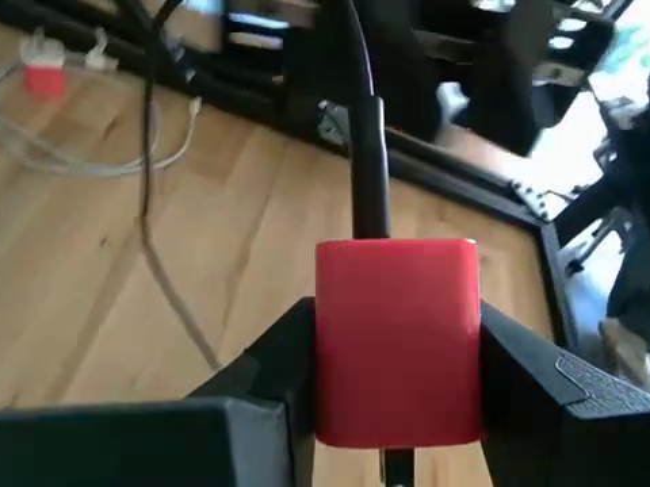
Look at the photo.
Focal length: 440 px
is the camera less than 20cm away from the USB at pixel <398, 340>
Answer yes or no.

Yes

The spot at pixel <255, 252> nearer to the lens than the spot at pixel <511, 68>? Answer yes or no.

No

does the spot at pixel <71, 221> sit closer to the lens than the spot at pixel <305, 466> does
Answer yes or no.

No

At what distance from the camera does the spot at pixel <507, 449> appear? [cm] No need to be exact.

Approximately 8cm

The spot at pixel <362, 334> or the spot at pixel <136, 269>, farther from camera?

The spot at pixel <136, 269>

